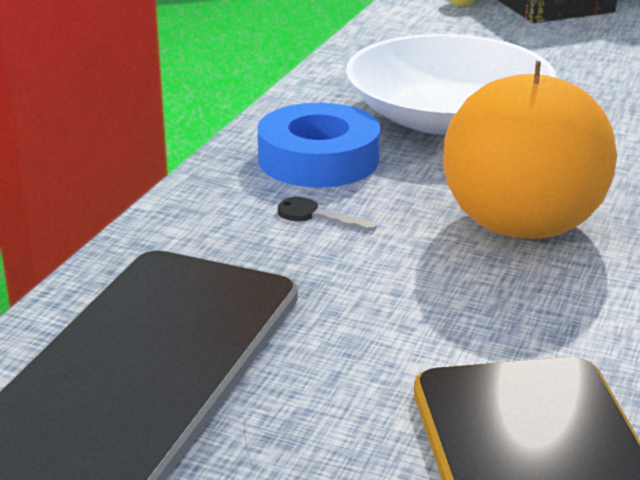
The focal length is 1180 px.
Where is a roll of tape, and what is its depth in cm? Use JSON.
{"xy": [318, 156], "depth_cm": 59.1}
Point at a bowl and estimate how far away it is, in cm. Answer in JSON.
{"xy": [433, 75], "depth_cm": 70.7}
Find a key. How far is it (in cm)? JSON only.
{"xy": [311, 210], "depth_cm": 57.2}
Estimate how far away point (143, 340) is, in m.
0.468
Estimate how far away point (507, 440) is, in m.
0.416
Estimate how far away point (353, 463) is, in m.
0.418
